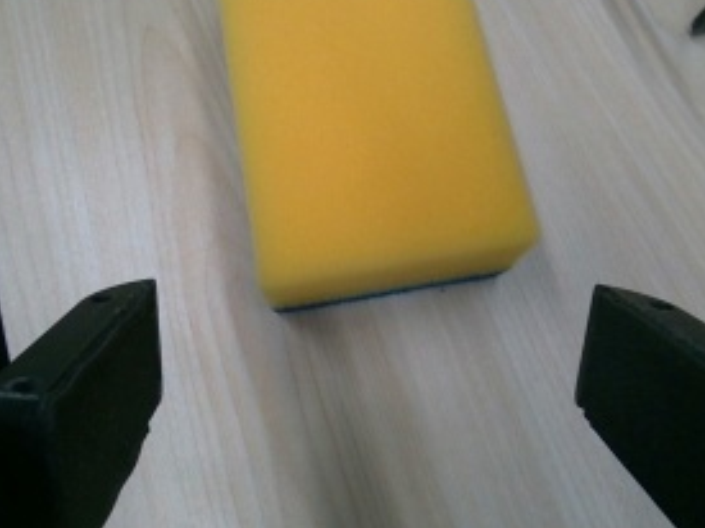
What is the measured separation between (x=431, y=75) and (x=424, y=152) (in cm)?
2.2

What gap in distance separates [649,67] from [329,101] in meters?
0.114

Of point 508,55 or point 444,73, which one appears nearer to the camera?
point 444,73

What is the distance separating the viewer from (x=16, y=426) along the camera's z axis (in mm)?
60

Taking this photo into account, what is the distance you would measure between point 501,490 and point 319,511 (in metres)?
0.050

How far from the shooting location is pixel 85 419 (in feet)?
0.221

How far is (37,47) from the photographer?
18.5 centimetres

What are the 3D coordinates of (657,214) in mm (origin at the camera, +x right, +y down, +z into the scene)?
(92, -15, 175)

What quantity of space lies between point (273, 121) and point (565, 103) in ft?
0.325

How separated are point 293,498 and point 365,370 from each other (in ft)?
0.132

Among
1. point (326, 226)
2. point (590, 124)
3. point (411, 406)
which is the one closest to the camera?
point (326, 226)

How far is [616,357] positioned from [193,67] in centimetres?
16.0

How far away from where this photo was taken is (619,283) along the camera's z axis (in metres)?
0.169

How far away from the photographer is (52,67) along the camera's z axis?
183mm

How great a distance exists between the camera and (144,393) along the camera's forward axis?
84mm

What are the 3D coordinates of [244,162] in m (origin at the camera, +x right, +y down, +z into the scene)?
(-0.028, -0.026, 0.142)

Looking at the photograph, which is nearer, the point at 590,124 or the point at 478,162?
the point at 478,162

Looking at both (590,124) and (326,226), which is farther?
(590,124)

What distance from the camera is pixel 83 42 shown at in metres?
0.186

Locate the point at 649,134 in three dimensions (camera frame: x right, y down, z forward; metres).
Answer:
(0.093, -0.041, 0.182)

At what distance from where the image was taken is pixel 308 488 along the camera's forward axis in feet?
0.499

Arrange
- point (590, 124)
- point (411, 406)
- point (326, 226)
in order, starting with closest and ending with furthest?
point (326, 226) → point (411, 406) → point (590, 124)

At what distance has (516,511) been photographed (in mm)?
152
